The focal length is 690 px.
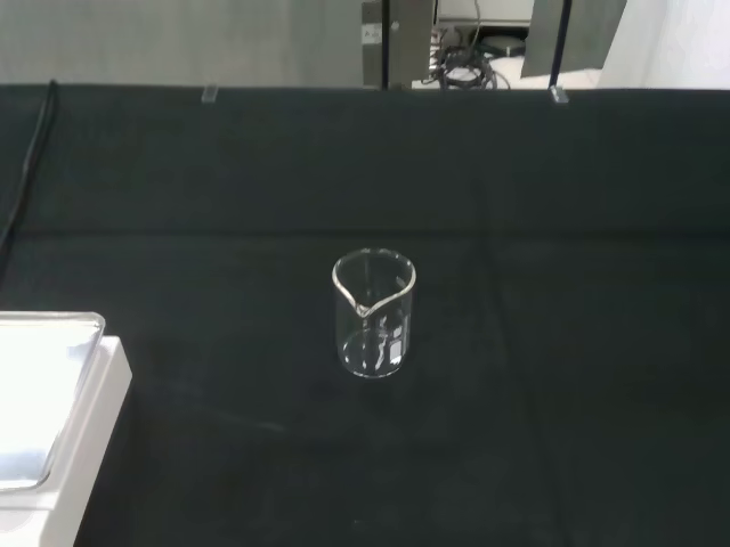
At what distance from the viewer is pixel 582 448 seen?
0.561 metres

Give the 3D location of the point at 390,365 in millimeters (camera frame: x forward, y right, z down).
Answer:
(608, 20, 79)

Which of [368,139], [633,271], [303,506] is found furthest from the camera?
[368,139]

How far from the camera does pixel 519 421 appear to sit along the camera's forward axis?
1.902 ft

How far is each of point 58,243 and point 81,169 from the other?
0.140m

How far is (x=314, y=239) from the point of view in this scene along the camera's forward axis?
75.0cm

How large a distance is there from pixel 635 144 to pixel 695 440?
18.10 inches

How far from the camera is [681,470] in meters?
0.549

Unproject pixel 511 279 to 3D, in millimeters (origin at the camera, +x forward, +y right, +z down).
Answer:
(709, 146, 5)

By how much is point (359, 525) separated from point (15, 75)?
1571 mm

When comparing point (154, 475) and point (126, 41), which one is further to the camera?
point (126, 41)

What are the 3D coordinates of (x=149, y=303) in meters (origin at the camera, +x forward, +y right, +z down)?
(0.673, -0.210, 0.028)

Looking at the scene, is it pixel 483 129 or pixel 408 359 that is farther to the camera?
pixel 483 129

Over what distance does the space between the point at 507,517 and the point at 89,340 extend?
0.346 metres

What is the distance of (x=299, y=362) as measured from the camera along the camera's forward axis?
2.037 feet

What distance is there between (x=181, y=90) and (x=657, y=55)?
1044 mm

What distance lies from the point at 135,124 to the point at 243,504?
582mm

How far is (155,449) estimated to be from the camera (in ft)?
1.813

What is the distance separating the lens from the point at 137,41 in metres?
1.698

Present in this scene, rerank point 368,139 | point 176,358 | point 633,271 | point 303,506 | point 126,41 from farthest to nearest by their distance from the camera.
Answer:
point 126,41 > point 368,139 > point 633,271 > point 176,358 > point 303,506

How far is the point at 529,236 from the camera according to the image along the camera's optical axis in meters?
0.762

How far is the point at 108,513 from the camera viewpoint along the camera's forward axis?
513 mm
